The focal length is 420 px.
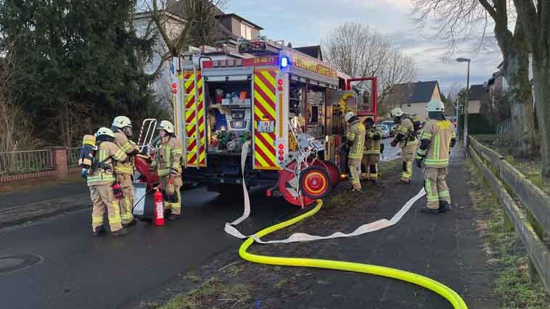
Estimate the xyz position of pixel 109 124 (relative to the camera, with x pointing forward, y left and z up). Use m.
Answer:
(13.63, 5.37, 0.98)

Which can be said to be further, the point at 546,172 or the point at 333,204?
the point at 546,172

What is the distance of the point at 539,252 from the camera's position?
3.01 m

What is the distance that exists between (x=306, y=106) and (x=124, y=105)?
25.6 feet

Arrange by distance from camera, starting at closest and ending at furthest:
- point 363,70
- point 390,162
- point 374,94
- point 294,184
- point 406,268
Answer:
point 406,268, point 294,184, point 374,94, point 390,162, point 363,70

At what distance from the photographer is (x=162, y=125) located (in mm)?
6646

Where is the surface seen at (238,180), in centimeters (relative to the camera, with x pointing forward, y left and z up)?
(711, 62, -45)

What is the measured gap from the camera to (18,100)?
37.2 ft

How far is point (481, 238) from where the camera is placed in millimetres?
5187

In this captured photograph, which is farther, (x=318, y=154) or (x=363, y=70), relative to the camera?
(x=363, y=70)

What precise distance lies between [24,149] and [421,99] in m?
75.4

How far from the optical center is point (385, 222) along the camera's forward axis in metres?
6.04

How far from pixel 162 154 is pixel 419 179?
6.65 meters

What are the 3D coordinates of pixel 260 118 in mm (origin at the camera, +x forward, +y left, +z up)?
(6842, 230, 585)

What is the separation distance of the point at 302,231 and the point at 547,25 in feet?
27.3

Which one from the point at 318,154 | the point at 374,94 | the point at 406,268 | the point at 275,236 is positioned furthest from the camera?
the point at 374,94

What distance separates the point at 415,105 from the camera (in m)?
78.3

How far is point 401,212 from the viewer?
6.73 metres

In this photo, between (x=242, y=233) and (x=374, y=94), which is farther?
(x=374, y=94)

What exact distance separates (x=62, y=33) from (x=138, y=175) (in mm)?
7214

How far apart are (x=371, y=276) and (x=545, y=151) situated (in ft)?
27.9

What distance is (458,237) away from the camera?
17.3 feet

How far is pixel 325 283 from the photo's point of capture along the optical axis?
3893 mm
